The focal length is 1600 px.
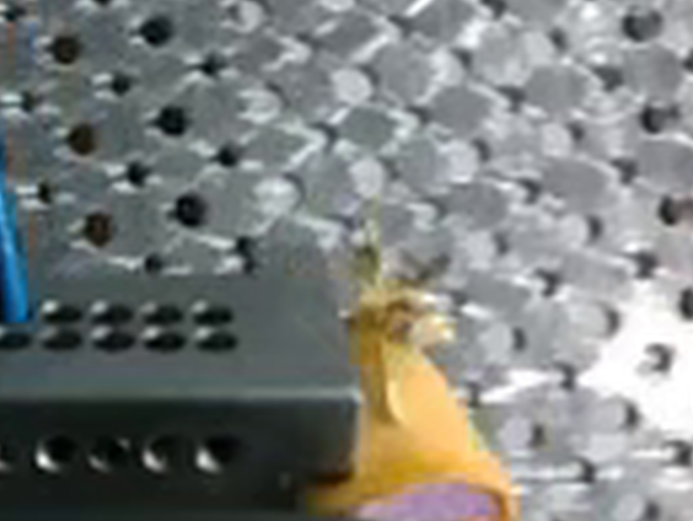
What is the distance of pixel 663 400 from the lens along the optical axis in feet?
1.162

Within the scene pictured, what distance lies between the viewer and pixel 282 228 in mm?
344

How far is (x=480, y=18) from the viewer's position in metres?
0.351

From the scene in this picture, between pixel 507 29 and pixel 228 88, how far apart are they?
60 millimetres

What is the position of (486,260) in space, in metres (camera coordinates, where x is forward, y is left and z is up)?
(0.350, -0.029, 0.000)

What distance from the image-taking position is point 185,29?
0.342 meters

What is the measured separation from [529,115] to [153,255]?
0.084m

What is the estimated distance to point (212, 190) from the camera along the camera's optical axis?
0.342 metres

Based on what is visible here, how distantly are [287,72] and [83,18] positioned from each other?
45 millimetres

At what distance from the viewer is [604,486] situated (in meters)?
0.352

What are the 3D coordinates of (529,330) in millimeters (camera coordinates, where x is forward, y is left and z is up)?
(351, -38, -15)

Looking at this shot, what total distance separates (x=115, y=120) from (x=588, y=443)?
0.120m

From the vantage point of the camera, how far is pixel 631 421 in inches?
13.92

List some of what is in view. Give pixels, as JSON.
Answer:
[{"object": "dark grey connector", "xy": [61, 362]}]

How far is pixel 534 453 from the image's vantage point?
35.0 centimetres
